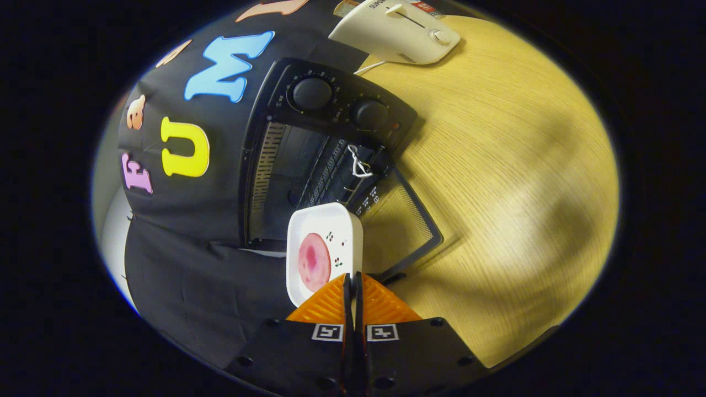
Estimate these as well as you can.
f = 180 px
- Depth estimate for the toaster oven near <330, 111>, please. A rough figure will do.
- 147 millimetres
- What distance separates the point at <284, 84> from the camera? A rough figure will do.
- 109 millimetres
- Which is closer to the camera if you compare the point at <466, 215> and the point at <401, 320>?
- the point at <401, 320>
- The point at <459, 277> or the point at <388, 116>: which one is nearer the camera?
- the point at <459, 277>
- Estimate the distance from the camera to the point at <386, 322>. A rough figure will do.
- 72 millimetres
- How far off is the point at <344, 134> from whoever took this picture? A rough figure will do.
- 176 millimetres
